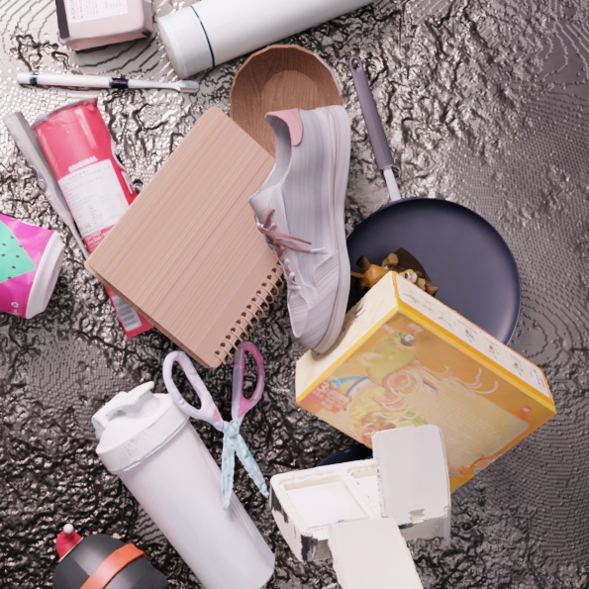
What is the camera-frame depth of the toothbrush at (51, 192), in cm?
91.7
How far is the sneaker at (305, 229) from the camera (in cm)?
85.2
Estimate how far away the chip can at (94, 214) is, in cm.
89.5
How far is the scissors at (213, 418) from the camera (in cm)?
87.1
